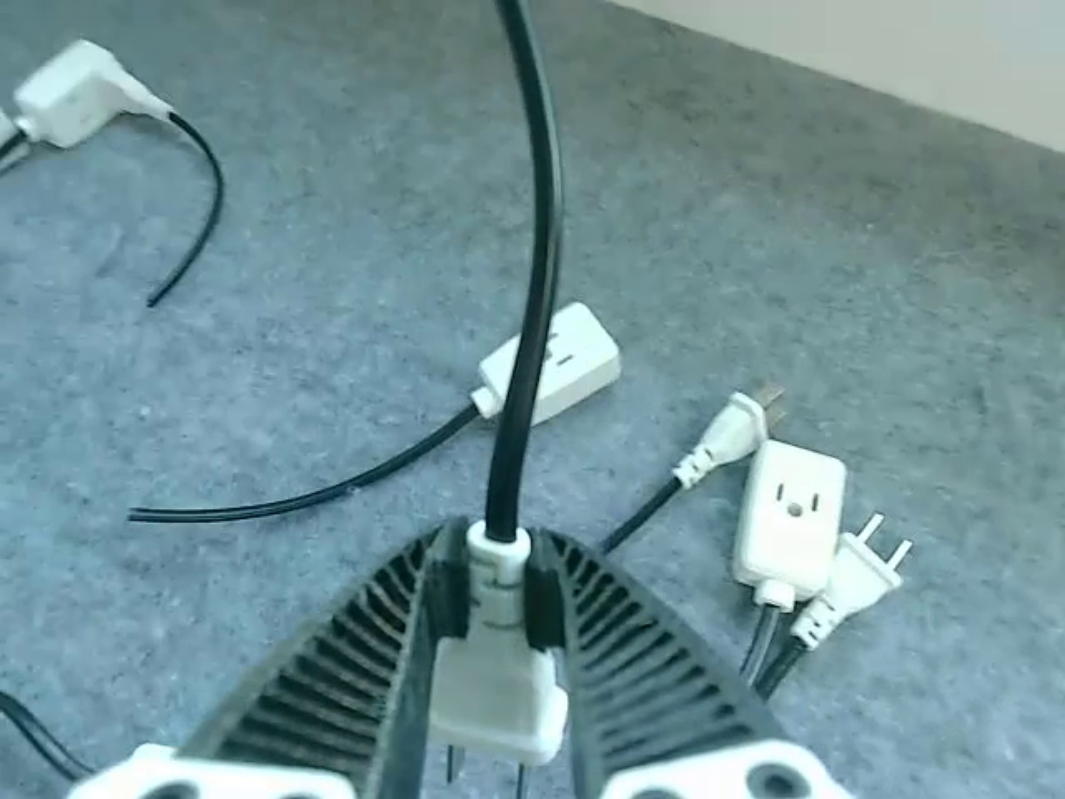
How wide must the gripper open to fit around the small white two-prong plug at (741, 425)? Report lengths in mm. Roughly is fine.
Answer:
19mm
What's the range from the camera to the small white two-prong plug at (741, 425)? Report lengths in mm. Roughly is fine.
Answer:
268mm
